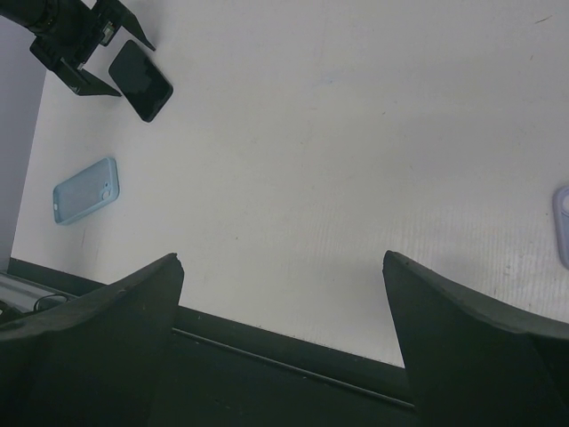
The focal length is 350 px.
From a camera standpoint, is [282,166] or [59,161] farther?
[59,161]

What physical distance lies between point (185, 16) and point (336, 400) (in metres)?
0.57

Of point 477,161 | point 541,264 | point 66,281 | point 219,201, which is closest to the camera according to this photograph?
point 541,264

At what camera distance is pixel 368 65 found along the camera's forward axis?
391mm

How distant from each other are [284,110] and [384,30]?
14.4 cm

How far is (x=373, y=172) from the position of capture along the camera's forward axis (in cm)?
37.3

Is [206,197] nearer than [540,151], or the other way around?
[540,151]

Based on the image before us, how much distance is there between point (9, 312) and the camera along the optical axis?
0.45m

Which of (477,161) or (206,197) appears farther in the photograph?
(206,197)

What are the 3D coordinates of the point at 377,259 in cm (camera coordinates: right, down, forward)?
(9.6, 4.3, 36.0)

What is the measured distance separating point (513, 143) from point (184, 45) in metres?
0.46

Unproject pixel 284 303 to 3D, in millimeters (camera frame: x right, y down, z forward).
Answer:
(-1, 98, 399)

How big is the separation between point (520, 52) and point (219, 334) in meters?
0.44

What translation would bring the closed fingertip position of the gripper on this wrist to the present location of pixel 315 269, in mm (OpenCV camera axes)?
(35, 40, 239)

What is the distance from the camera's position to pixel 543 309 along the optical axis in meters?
0.29

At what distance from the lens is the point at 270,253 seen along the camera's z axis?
1.361ft

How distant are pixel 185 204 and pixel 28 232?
14.99 inches

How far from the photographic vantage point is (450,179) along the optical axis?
13.36 inches

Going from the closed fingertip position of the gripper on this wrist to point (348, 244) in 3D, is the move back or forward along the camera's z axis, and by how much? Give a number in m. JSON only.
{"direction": "forward", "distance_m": 0.226}

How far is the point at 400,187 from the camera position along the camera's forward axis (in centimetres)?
35.9

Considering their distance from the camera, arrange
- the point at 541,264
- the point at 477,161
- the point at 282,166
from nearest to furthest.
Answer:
the point at 541,264 < the point at 477,161 < the point at 282,166

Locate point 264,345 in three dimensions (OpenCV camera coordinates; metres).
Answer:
(-0.025, 0.149, 0.404)

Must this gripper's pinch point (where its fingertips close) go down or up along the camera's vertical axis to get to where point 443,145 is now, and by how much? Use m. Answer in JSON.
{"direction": "up", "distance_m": 0.091}

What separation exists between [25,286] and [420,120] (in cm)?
69.8

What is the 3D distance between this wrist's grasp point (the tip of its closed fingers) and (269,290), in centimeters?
26.9

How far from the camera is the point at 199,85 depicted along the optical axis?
1.631 feet

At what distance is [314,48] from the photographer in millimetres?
424
